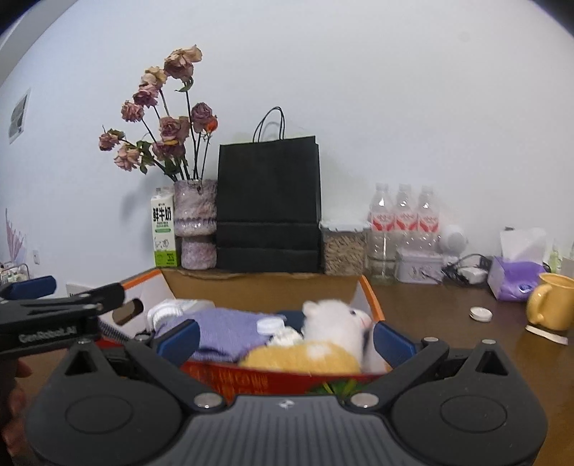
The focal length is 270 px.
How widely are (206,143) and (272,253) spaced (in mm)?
342

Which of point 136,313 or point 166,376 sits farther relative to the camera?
point 136,313

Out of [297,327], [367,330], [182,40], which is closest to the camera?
[367,330]

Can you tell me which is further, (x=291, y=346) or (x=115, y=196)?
(x=115, y=196)

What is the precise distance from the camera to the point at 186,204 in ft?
2.099

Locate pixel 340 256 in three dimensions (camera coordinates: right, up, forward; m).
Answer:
(0.120, 0.005, 0.605)

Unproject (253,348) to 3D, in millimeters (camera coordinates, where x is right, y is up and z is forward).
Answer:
(-29, -76, 217)

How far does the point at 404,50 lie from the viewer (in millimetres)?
537

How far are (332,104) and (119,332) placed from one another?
0.697 m

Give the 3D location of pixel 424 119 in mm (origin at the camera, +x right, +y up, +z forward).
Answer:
(368, 374, 581)

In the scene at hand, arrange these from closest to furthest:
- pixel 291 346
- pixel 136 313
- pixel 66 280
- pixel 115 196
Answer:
1. pixel 291 346
2. pixel 136 313
3. pixel 115 196
4. pixel 66 280

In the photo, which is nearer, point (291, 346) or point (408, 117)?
point (291, 346)

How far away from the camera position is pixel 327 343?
204mm

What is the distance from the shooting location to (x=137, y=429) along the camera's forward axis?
40mm

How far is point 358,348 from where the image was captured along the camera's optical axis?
0.213 m

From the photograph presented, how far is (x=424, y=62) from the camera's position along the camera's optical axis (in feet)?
1.753

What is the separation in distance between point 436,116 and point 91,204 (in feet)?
4.117

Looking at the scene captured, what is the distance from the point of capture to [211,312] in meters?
0.304

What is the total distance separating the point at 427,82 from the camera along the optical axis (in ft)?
1.805

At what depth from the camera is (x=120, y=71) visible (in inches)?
28.15

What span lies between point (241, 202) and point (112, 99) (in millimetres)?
781

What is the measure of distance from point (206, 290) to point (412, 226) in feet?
1.633

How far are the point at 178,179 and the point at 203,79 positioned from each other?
34.7 cm
